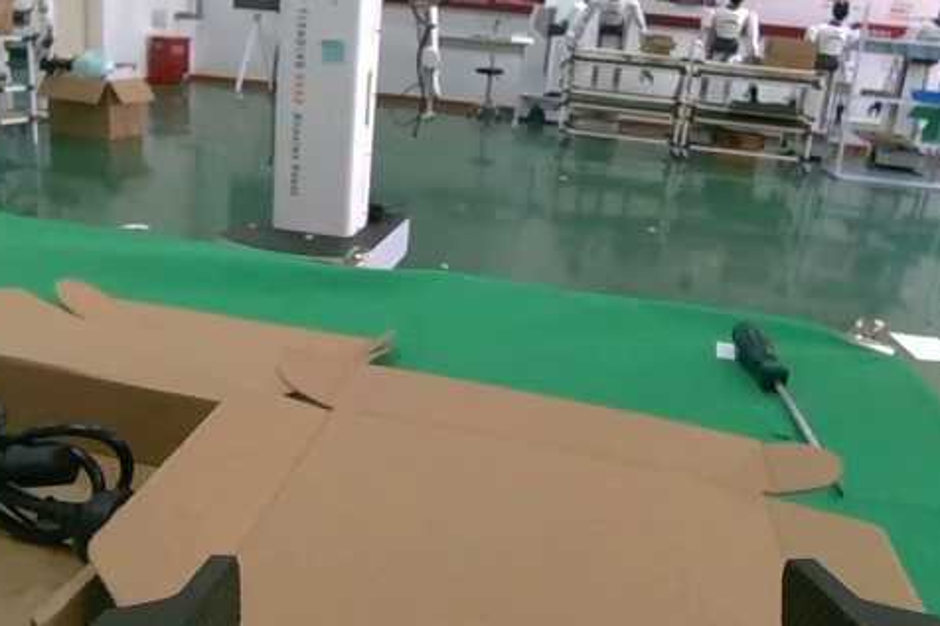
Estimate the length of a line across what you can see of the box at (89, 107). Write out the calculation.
Physical span ≈ 64.0 cm
Edge pixels: (51, 105), (147, 111)
Apparent span = √((147 - 51)² + (111 - 105)²) = 96 px
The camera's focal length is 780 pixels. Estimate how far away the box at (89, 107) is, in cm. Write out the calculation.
Distance from the camera = focal length × physical span / apparent span = 780 × 64.0 / 96 = 520.0 cm
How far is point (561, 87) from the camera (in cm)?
634.2
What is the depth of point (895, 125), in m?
5.728
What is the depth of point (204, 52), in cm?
736.0
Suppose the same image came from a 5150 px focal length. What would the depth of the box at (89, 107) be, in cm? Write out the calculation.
Distance from the camera = focal length × physical span / apparent span = 5150 × 64.0 / 96 = 3433.3 cm
